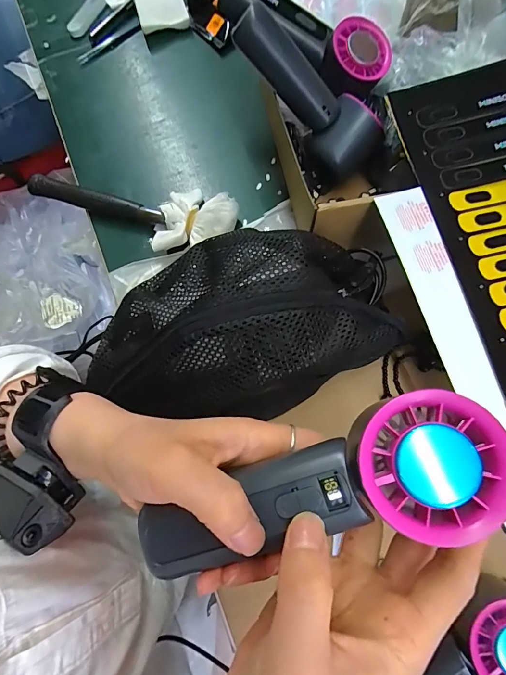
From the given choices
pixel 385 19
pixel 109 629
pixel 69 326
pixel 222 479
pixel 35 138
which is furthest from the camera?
pixel 35 138

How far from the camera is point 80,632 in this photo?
0.207 meters

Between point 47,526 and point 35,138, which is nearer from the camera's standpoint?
point 47,526

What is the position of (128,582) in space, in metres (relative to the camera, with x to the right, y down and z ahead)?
(-0.091, 0.178, 0.260)

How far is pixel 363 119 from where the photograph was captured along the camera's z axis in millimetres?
329

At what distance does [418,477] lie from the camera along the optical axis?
14.1 centimetres

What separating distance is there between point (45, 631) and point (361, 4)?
544mm

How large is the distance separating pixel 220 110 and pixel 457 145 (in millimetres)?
243

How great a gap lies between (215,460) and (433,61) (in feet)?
1.261

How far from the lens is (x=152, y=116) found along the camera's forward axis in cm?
41.2

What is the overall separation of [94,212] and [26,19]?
31.3 centimetres

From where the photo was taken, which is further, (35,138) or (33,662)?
(35,138)

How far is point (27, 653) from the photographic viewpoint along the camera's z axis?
0.181 meters

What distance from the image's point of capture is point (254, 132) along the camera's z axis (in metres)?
0.402

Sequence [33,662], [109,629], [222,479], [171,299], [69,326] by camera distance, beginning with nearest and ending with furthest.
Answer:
[222,479] < [33,662] < [109,629] < [171,299] < [69,326]

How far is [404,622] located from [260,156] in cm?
39.9

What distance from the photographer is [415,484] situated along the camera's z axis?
0.464 ft

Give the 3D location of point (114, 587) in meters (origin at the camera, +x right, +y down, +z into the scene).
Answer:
(-0.095, 0.171, 0.244)

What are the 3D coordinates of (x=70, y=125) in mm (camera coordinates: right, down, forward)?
(-208, -241, 419)

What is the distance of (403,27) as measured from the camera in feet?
1.189

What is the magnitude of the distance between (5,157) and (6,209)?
0.094m

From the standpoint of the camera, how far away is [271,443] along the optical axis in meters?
0.175

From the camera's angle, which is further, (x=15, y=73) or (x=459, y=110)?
(x=15, y=73)
